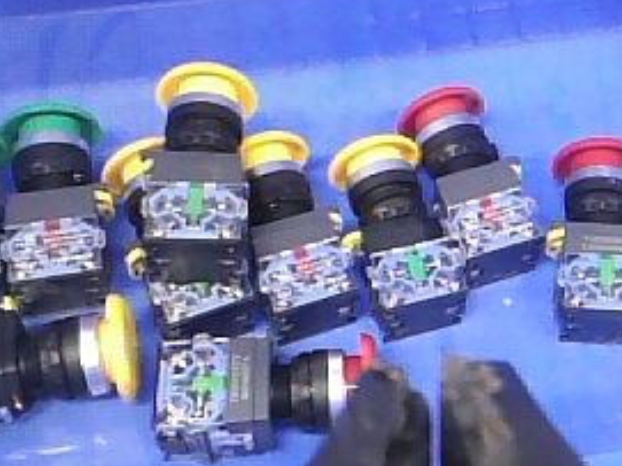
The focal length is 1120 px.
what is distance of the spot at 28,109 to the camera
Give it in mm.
Estimated at 452 mm.

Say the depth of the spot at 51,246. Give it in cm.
Maybe 42.7 cm.

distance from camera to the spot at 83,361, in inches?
That's 16.0 in.

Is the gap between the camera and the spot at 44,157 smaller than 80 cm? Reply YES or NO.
YES

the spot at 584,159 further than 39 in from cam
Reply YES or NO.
NO

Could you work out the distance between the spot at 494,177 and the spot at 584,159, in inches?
Straight line: 1.5 in.

